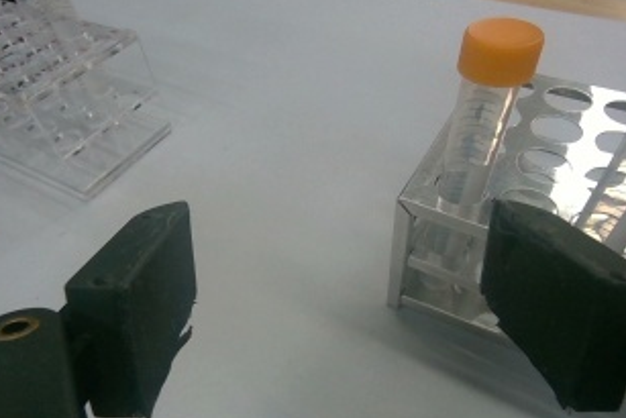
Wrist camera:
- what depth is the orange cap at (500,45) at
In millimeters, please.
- around 114mm
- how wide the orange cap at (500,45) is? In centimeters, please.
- around 2.0cm
